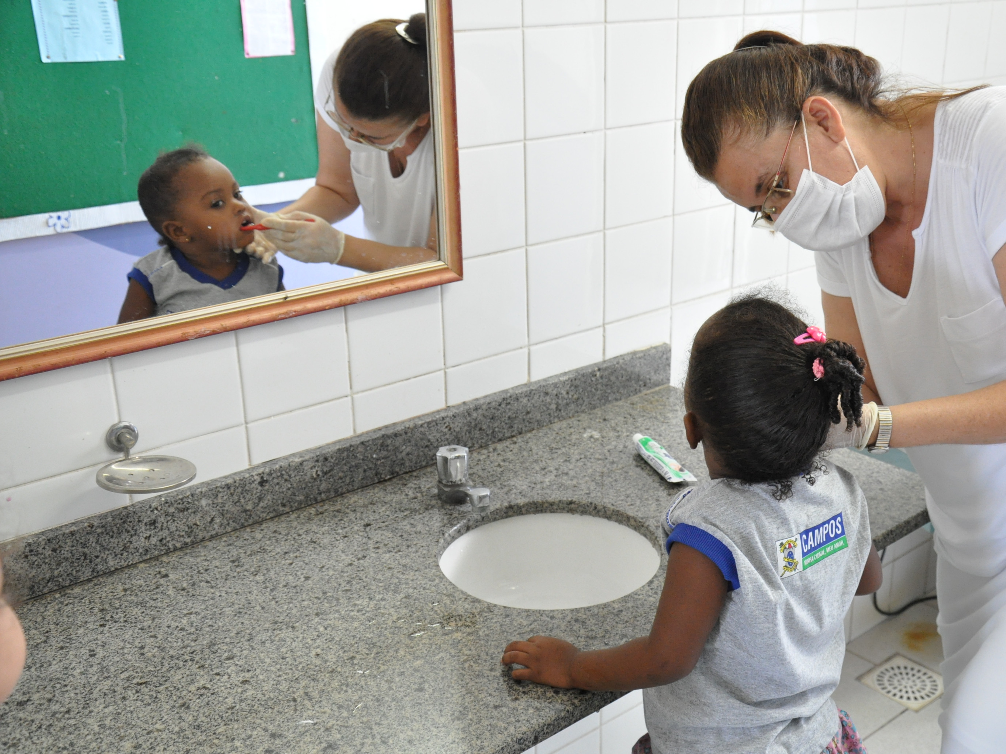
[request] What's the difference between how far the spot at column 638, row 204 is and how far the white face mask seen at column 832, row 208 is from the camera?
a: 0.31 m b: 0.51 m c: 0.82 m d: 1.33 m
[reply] b: 0.51 m
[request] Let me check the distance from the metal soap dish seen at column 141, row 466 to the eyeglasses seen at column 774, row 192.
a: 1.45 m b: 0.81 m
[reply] b: 0.81 m
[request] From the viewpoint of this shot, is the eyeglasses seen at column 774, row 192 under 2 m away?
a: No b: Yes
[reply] b: Yes
